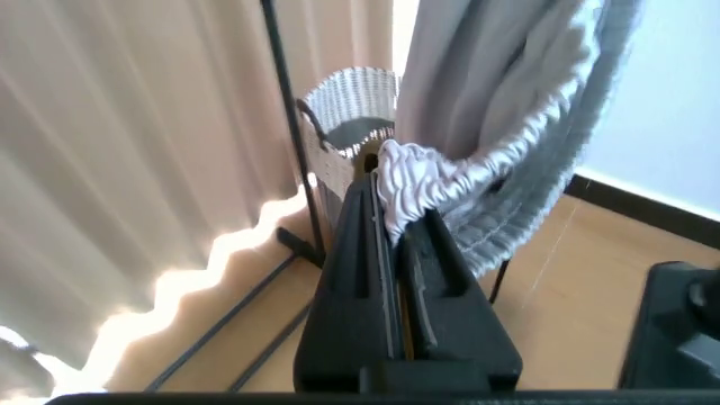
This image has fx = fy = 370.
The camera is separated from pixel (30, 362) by 84.6 cm.
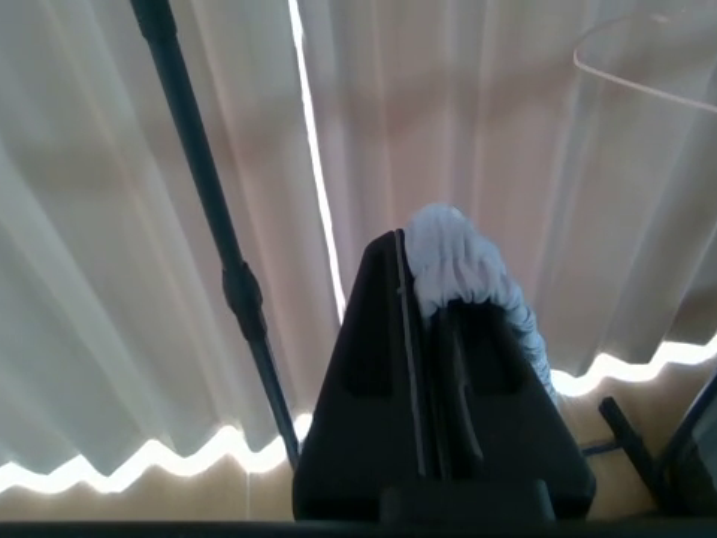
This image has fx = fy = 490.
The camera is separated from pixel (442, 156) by 79.3 cm.
